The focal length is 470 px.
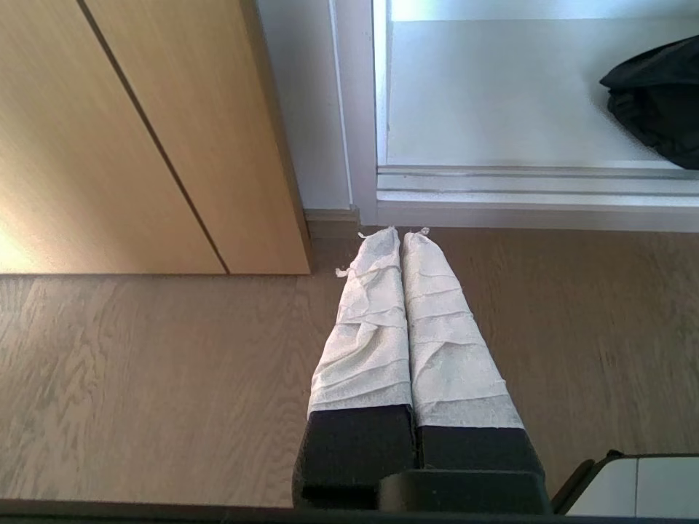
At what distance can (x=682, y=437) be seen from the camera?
27.44 inches

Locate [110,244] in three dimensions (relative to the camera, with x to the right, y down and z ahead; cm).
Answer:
(-41.1, -3.0, 81.1)

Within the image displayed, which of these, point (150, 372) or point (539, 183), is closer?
point (150, 372)

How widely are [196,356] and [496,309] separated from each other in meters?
0.528

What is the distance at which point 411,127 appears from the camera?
982mm

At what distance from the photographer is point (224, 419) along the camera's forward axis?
29.64 inches

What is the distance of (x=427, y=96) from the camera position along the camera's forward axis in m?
1.026

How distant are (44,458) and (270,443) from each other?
14.24 inches

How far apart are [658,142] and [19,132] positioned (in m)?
0.983

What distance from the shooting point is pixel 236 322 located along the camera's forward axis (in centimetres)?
84.7

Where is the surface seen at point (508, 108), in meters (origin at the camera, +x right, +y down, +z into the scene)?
(0.334, -0.322, 0.991)

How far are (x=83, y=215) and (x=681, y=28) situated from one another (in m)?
1.326

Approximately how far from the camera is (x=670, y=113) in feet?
2.678

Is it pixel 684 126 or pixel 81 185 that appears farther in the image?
pixel 684 126

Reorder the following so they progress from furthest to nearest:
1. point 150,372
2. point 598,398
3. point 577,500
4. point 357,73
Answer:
1. point 150,372
2. point 598,398
3. point 357,73
4. point 577,500

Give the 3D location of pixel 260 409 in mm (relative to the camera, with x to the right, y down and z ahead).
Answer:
(-144, 238, 759)

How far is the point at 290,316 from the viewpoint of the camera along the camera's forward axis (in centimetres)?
84.6

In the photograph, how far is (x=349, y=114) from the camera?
71.6 centimetres

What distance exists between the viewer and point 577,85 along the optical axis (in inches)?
40.00

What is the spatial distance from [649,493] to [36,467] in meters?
0.835

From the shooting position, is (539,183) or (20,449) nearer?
(20,449)

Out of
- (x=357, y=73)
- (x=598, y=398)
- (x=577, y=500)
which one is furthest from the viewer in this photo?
(x=598, y=398)

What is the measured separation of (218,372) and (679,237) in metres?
0.882
